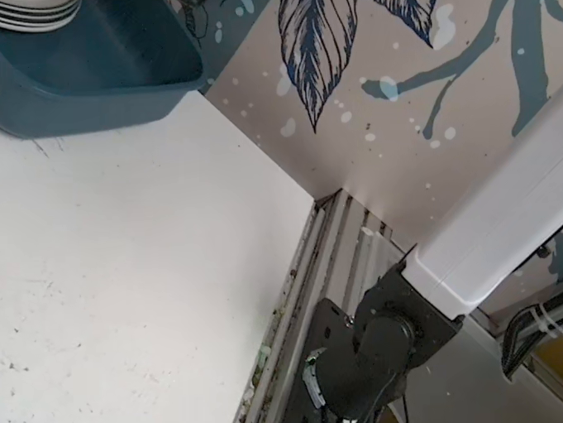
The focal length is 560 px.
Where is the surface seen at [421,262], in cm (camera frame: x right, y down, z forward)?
(9.3, 3.5, 41.6)

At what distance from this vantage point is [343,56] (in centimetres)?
69.2

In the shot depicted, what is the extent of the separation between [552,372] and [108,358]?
0.706 meters

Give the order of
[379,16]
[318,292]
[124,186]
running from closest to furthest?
[124,186], [318,292], [379,16]

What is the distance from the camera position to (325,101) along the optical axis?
0.724m

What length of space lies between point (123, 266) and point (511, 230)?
0.283 metres

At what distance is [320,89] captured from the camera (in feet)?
2.362

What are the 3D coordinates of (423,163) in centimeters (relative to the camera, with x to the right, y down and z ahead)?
(16.6, -5.3, 73.9)

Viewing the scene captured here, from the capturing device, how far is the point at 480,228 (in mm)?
395

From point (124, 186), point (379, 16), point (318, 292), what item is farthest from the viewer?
point (379, 16)

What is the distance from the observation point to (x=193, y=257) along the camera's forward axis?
513mm

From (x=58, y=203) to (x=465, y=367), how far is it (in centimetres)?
52.5

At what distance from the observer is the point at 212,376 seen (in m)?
0.449

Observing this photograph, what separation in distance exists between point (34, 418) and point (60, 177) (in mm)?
202

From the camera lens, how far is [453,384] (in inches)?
26.82

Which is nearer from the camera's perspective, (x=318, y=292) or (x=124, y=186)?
(x=124, y=186)

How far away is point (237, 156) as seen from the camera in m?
0.662

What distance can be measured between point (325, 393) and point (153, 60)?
372mm

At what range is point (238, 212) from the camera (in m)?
0.600

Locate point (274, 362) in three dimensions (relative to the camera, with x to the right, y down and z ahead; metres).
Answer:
(-0.009, 0.129, 0.508)

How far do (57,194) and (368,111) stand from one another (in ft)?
1.341

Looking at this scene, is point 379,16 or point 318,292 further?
point 379,16
